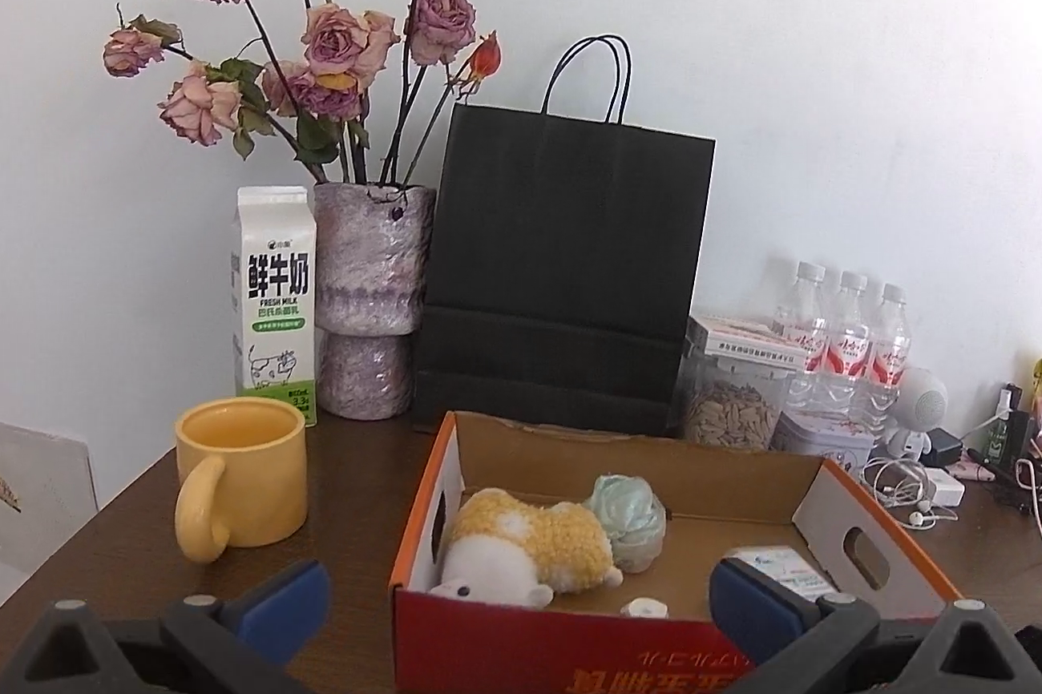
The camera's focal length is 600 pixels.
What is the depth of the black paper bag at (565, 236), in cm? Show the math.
True size ≈ 25.0 cm
Opposite edges: (435, 217), (697, 257)
Size in pixels = √((697 − 435)² + (257 − 217)²) = 265 px
Depth = focal length × true size ÷ size in pixels = 600 × 25.0 ÷ 265 = 56.6 cm
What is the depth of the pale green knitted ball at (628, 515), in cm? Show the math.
True size ≈ 6.9 cm
Opposite edges: (606, 474), (653, 561)
Size in pixels = √((653 − 606)² + (561 − 474)²) = 99 px
Depth = focal length × true size ÷ size in pixels = 600 × 6.9 ÷ 99 = 41.8 cm
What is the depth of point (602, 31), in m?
0.565
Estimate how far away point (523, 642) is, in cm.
26.2
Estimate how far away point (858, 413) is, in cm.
65.7
